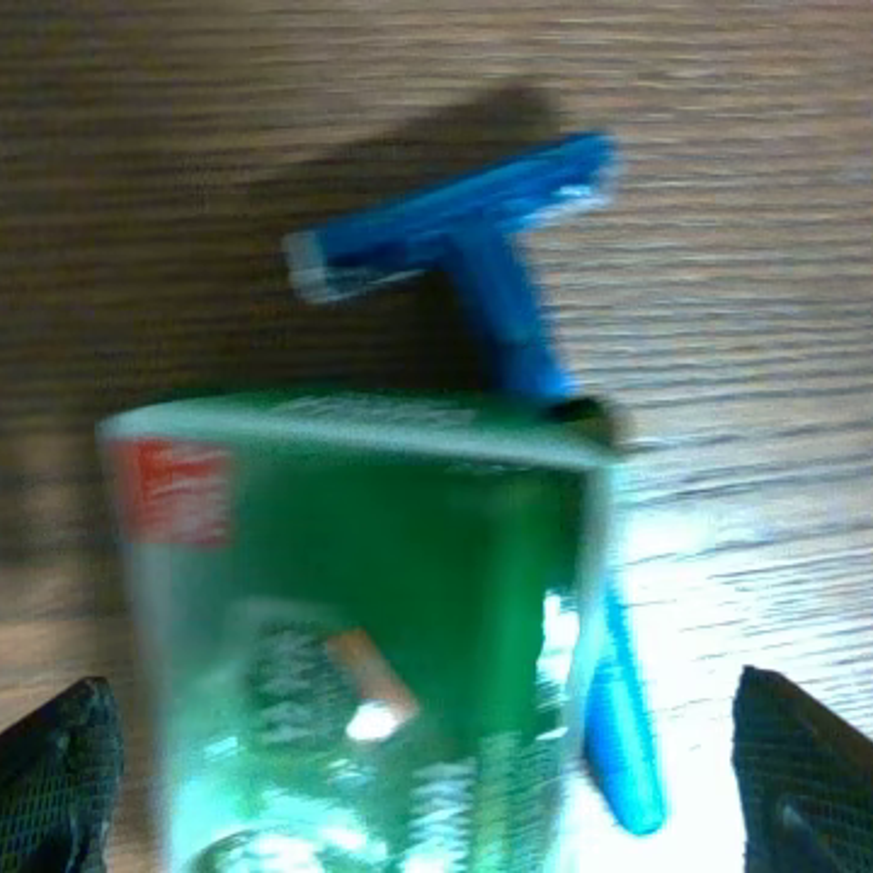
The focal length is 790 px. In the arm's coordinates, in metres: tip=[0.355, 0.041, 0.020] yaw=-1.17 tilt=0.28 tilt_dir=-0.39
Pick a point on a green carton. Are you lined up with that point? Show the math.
Green carton: pixel (355, 634)
Going straight down, the gripper lands at: (396, 722)
Offset right in the image ~ -0.006 m
Offset up in the image ~ 0.016 m
Image right, in the arm's axes = (cos(yaw), sin(yaw)) = (cos(-1.17), sin(-1.17)) = (0.390, -0.921)
Image up, in the arm's axes = (-sin(yaw), cos(yaw)) = (0.921, 0.390)
Move = offset right * image right + offset up * image up = -0.006 * (0.390, -0.921) + 0.016 * (0.921, 0.390) = (0.012, 0.012) m
New position = tip + move = (0.355, 0.041) + (0.012, 0.012) = (0.367, 0.053) m
Distance to move = sqrt(0.012**2 + 0.012**2) = 0.017 m
Lined up (within 0.02 m)? 0.017 < 0.02, so yes
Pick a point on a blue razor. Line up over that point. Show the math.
Blue razor: pixel (515, 289)
Going straight down, the gripper lands at: (396, 722)
Offset right in the image ~ 0.018 m
Offset up in the image ~ 0.051 m
Image right, in the arm's axes = (cos(yaw), sin(yaw)) = (cos(-1.17), sin(-1.17)) = (0.390, -0.921)
Image up, in the arm's axes = (-sin(yaw), cos(yaw)) = (0.921, 0.390)
Move = offset right * image right + offset up * image up = 0.018 * (0.390, -0.921) + 0.051 * (0.921, 0.390) = (0.054, 0.003) m
New position = tip + move = (0.355, 0.041) + (0.054, 0.003) = (0.409, 0.044) m
Distance to move = sqrt(0.054**2 + 0.003**2) = 0.054 m
Lined up before the move (within 0.02 m)? 0.054 >= 0.02, so no
